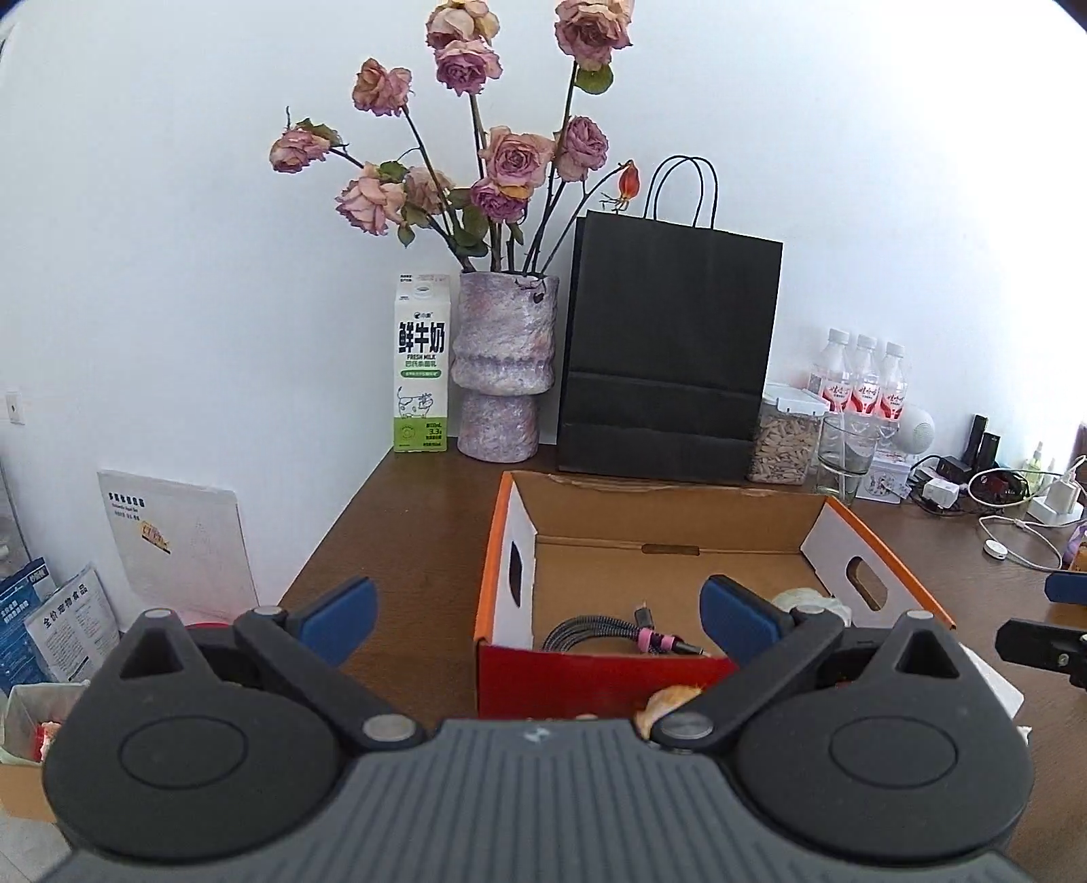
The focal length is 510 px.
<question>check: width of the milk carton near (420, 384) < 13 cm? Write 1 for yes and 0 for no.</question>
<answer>1</answer>
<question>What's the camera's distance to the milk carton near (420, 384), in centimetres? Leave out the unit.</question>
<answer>64</answer>
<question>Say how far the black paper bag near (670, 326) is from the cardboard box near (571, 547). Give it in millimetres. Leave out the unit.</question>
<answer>303</answer>
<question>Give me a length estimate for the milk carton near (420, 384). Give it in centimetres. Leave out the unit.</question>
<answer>23</answer>
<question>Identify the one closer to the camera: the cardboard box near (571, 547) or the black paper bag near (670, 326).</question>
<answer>cardboard box</answer>
